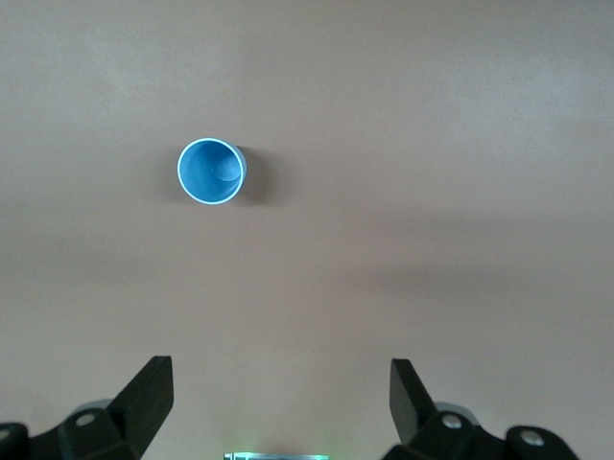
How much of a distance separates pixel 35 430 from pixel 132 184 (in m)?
0.484

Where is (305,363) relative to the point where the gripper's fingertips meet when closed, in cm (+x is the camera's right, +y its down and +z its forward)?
(0.4, 16.4, 46.4)

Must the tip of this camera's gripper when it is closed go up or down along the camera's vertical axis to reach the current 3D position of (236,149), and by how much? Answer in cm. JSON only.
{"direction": "up", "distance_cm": 16.2}

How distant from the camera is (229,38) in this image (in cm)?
50.0

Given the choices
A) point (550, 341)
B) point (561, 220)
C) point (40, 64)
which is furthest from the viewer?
point (550, 341)

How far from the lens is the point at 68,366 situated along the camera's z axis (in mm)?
617

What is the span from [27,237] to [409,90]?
1.998 feet

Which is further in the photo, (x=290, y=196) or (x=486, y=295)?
(x=486, y=295)

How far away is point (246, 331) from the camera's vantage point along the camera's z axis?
610 millimetres

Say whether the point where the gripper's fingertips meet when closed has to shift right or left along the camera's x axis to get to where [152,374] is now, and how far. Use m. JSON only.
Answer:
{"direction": "left", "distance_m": 0.045}

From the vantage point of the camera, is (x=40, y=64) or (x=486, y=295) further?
(x=486, y=295)

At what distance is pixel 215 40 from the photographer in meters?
0.500

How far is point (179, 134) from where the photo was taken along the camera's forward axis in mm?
530

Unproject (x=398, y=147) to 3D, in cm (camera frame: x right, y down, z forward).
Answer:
(13.0, -12.4, 54.3)

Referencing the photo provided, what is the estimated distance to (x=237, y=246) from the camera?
574mm

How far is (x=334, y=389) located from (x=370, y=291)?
19.1cm

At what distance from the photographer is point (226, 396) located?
64.0 centimetres

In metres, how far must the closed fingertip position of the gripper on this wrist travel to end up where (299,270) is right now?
0.423

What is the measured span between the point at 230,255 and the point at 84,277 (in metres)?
0.233

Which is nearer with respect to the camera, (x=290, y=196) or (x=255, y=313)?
(x=290, y=196)

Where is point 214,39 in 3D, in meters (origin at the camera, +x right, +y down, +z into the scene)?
(-0.129, -0.260, 0.500)

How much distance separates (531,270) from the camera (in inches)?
23.48

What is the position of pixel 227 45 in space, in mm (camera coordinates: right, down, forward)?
(-111, -253, 502)

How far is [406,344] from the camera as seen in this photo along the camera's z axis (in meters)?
0.624

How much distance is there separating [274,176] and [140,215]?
0.693 ft

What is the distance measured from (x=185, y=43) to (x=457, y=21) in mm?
371

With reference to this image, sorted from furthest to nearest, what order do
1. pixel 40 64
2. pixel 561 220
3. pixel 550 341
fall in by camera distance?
pixel 550 341 > pixel 561 220 > pixel 40 64
